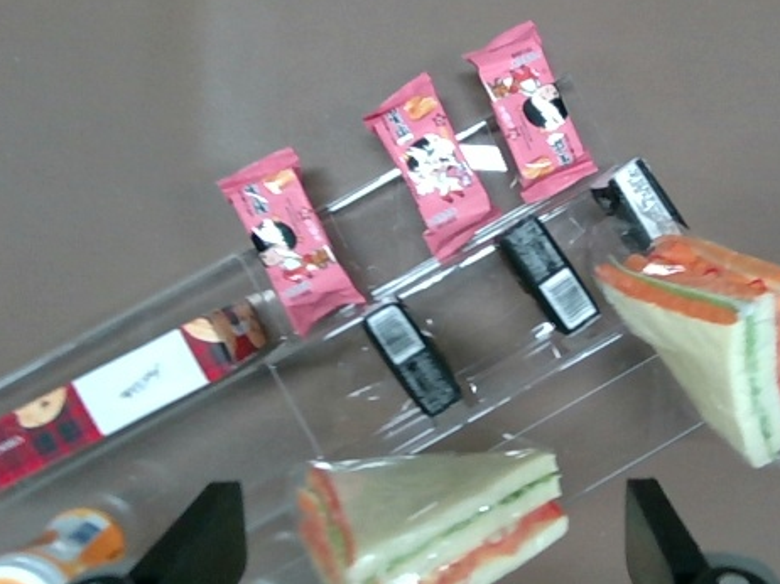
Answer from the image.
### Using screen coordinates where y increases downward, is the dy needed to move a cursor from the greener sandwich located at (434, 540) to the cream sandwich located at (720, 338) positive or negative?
negative

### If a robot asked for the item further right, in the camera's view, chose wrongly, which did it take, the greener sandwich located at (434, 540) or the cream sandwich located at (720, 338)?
the greener sandwich

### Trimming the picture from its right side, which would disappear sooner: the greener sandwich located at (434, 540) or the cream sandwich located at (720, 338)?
the cream sandwich

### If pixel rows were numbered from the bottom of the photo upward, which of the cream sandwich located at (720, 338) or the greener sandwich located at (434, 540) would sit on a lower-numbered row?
the greener sandwich

